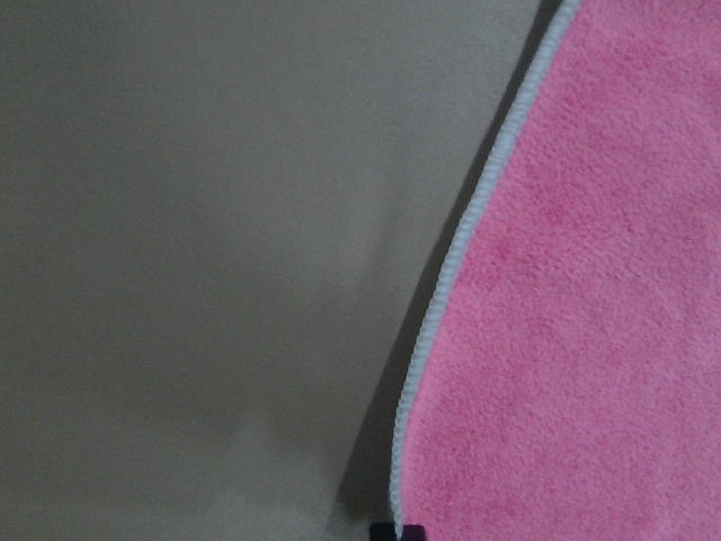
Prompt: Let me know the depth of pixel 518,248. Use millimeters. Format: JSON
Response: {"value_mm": 176}

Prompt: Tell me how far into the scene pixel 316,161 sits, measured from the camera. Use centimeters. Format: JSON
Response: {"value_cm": 15.8}

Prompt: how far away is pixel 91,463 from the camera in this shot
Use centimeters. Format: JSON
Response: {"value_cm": 14.6}

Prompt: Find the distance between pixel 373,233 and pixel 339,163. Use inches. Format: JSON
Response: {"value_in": 0.9}

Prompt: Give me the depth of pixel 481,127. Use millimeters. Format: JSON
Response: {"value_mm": 172}

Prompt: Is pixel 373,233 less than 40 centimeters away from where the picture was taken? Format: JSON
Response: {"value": true}

